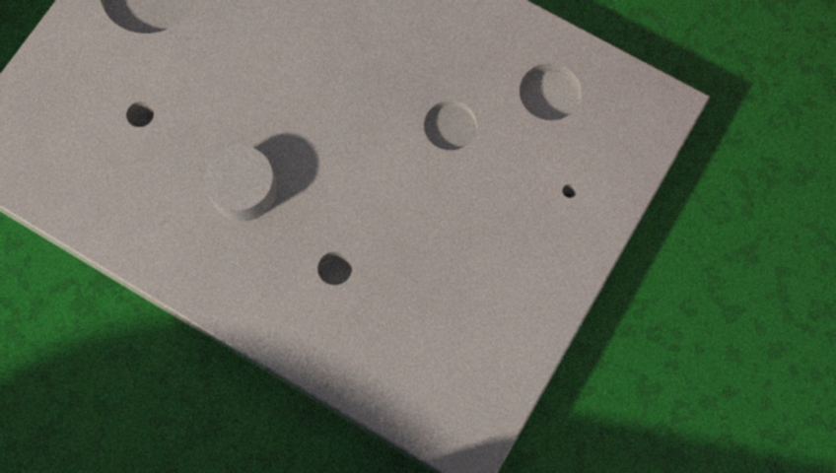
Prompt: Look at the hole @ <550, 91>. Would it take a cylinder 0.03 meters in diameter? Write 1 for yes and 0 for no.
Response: 0

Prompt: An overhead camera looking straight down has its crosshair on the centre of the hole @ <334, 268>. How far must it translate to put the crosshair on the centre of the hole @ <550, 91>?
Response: 0.08 meters

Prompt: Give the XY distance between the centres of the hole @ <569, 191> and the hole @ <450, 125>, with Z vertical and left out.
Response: 0.04 meters

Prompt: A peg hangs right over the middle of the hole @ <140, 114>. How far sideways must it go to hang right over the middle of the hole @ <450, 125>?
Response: 0.09 meters

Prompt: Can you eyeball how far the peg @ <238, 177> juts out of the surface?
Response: 0.01 meters

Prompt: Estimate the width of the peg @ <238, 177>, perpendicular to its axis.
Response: 0.02 meters

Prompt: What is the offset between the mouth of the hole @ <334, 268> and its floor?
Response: 0.01 meters

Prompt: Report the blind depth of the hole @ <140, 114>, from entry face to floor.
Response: 0.01 meters

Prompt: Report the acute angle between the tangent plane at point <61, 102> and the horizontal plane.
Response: 0°

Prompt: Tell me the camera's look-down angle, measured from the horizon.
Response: 74°

